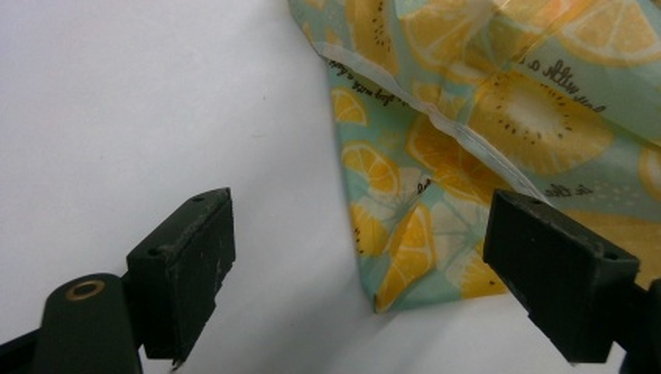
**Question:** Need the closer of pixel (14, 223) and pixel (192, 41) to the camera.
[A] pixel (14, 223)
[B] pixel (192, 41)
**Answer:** A

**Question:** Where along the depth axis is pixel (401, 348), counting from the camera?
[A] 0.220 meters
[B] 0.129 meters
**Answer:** B

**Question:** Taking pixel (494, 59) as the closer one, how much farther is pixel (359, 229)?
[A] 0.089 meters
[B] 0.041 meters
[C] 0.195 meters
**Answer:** B

